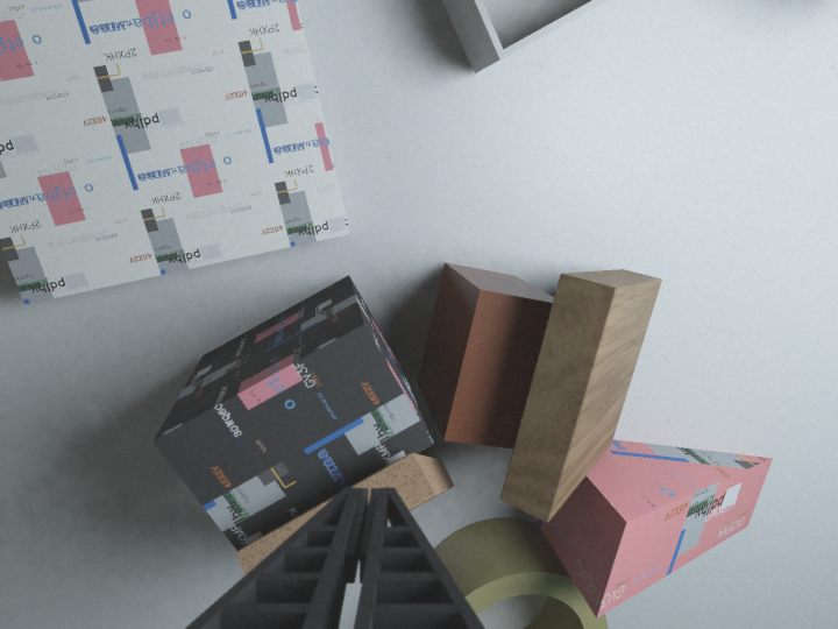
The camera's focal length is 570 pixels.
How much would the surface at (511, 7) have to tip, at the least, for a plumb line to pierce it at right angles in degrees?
0°
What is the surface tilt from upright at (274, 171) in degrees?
90°
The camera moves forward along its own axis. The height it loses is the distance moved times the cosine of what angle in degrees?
18°
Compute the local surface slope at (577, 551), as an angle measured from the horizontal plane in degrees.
90°
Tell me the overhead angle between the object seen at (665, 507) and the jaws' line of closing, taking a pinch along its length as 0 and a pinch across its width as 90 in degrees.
11°
